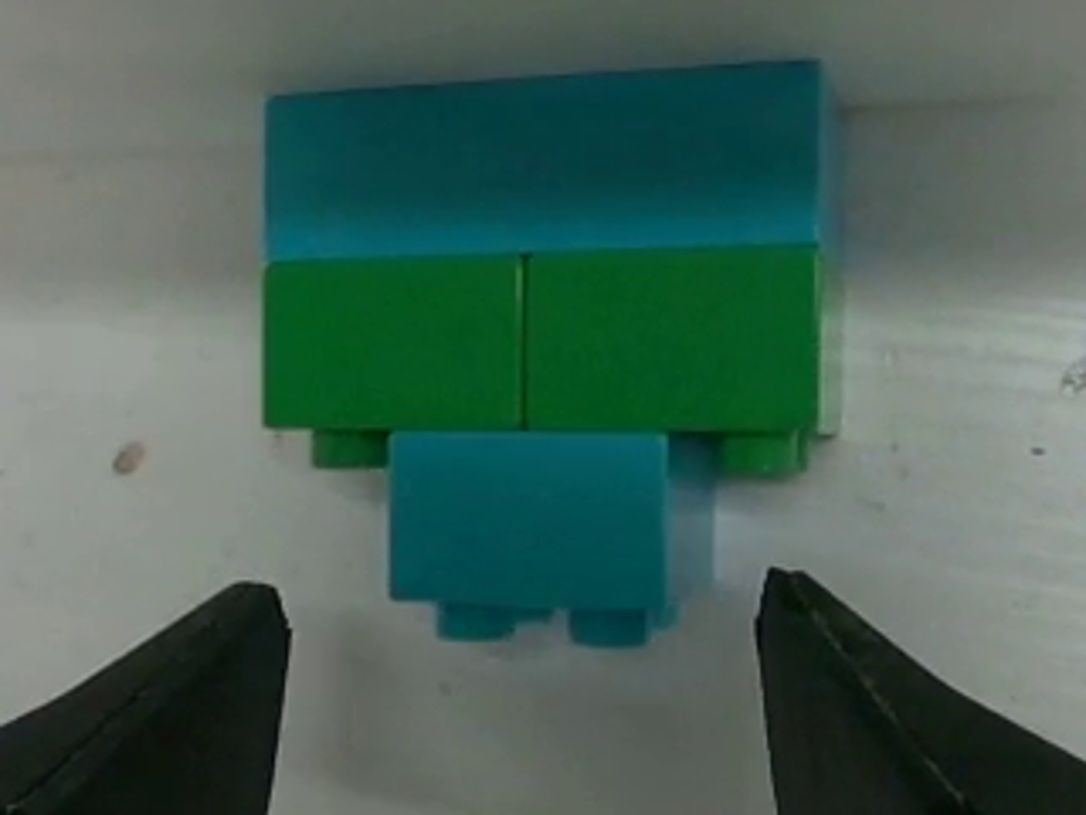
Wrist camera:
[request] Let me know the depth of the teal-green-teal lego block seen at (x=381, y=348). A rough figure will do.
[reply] 15 centimeters
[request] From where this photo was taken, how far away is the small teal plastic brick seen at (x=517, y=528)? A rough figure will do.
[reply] 15 centimeters
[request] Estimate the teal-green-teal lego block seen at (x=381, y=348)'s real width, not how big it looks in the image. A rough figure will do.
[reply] 2 centimeters
